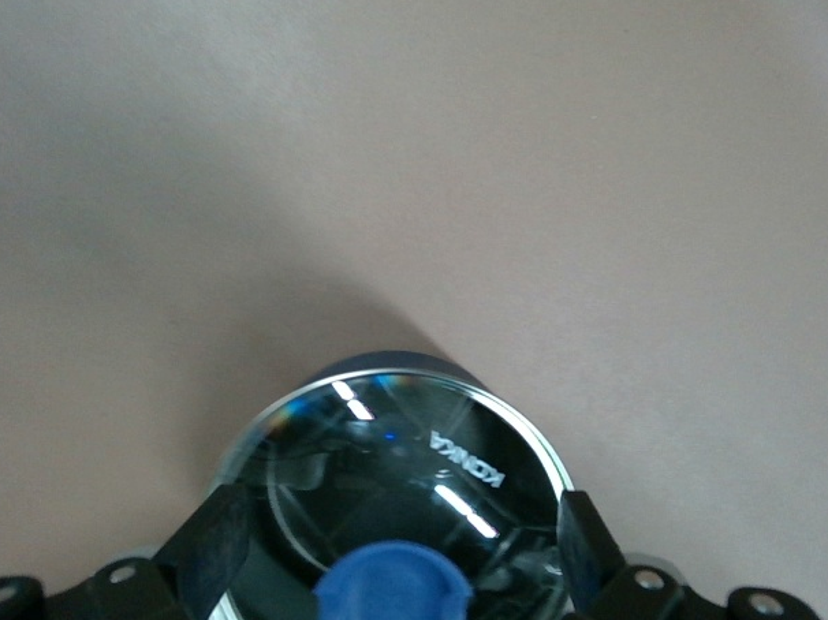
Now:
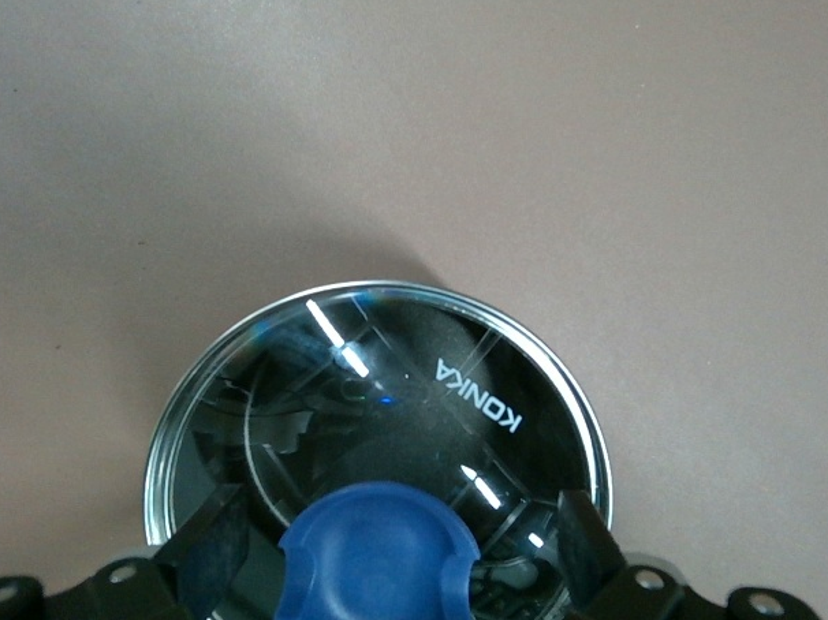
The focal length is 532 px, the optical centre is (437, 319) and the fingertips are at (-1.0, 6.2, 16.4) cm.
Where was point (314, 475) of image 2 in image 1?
[332, 518]
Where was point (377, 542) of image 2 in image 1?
[390, 586]
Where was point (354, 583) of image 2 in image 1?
[374, 619]
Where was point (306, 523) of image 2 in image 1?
[336, 576]
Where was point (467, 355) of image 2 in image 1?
[458, 425]
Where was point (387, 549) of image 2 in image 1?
[397, 591]
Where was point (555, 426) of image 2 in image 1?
[532, 481]
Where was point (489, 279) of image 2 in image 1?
[476, 339]
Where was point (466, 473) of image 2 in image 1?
[459, 514]
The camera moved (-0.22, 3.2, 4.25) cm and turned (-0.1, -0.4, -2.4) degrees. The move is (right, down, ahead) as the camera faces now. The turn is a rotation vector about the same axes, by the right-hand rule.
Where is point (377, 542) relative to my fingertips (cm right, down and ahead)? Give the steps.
In image 1: (390, 586)
Lens distortion: small
Corrected for the turn = (390, 586) rotated by (0.1, 0.4, 2.4) degrees = (383, 583)
Disparity in y = 583 − 542 = 41 px
Pixels from centre = 583 − 319 = 264 px
Depth = (focal length × move down − pixels from centre × move ahead) ÷ disparity = (532 × 3.2 − 264 × 4.25) ÷ 41 = (1702.4 − 1122) ÷ 41 = 580.4 ÷ 41 = 14.2 cm
Right of the camera = (x − centre x) × depth ÷ focal length = (377 − 437) × 14.2 ÷ 532 = -1.6 cm
Down from the camera = (y − centre y) × depth ÷ focal length = (542 − 319) × 14.2 ÷ 532 = 6.0 cm
Offset = (right, down, depth) − fingertips = (-1.6, 6.0, 14.2) − (-1.0, 6.2, 16.4) = (-0.6, -0.2, -2.2) cm
Between the fingers? yes
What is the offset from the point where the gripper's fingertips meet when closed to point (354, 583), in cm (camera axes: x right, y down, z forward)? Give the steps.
In image 1: (374, 619)
Lens distortion: small
Corrected for the turn = (374, 619) rotated by (0.1, 0.4, 2.4) degrees = (365, 615)
Disparity in y = 615 − 583 = 32 px
Pixels from centre = 615 − 319 = 296 px
Depth = (focal length × move down − pixels from centre × move ahead) ÷ disparity = (532 × 3.2 − 296 × 4.25) ÷ 32 = (1702.4 − 1258) ÷ 32 = 444.4 ÷ 32 = 13.9 cm
Right of the camera = (x − centre x) × depth ÷ focal length = (354 − 437) × 13.9 ÷ 532 = -2.2 cm
Down from the camera = (y − centre y) × depth ÷ focal length = (583 − 319) × 13.9 ÷ 532 = 6.9 cm
Offset = (right, down, depth) − fingertips = (-2.2, 6.9, 13.9) − (-1.0, 6.2, 16.4) = (-1.2, 0.7, -2.5) cm
Between the fingers? maybe
